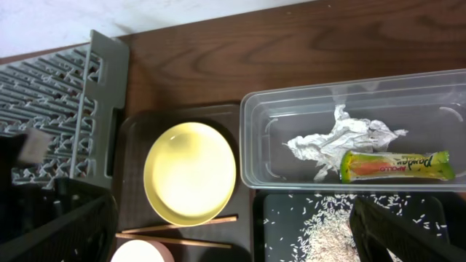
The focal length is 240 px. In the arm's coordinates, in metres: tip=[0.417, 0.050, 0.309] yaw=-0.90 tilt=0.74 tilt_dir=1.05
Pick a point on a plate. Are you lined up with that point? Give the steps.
Plate: at (190, 167)
Spot straight below the gripper: (293, 196)
Offset right in the image ≈ -0.186 m
Offset up in the image ≈ 0.050 m
Image right, in the arm's axes = (cos(yaw), sin(yaw)) = (cos(-0.90), sin(-0.90)) = (0.622, -0.783)
Image up, in the arm's axes = (-sin(yaw), cos(yaw)) = (0.783, 0.622)
Move = offset right · image right + offset up · image up = -0.186 · (0.622, -0.783) + 0.050 · (0.783, 0.622) = (-0.077, 0.177) m
Goal = tip + move = (0.417, 0.050) + (-0.077, 0.177) = (0.340, 0.227) m
Distance to move = √((-0.077)² + 0.177²) = 0.193 m
Lined up (within 0.02 m)? 0.193 ≥ 0.02, so no
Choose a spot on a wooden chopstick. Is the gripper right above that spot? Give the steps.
Wooden chopstick: at (186, 242)
Spot straight below the gripper: (293, 196)
Offset right in the image ≈ -0.188 m
Offset up in the image ≈ -0.084 m
Image right, in the arm's axes = (cos(yaw), sin(yaw)) = (cos(-0.90), sin(-0.90)) = (0.622, -0.783)
Image up, in the arm's axes = (-sin(yaw), cos(yaw)) = (0.783, 0.622)
Move = offset right · image right + offset up · image up = -0.188 · (0.622, -0.783) + (-0.084) · (0.783, 0.622) = (-0.183, 0.095) m
Goal = tip + move = (0.417, 0.050) + (-0.183, 0.095) = (0.234, 0.145) m
Distance to move = √((-0.183)² + 0.095²) = 0.206 m
Lined up (within 0.02 m)? 0.206 ≥ 0.02, so no
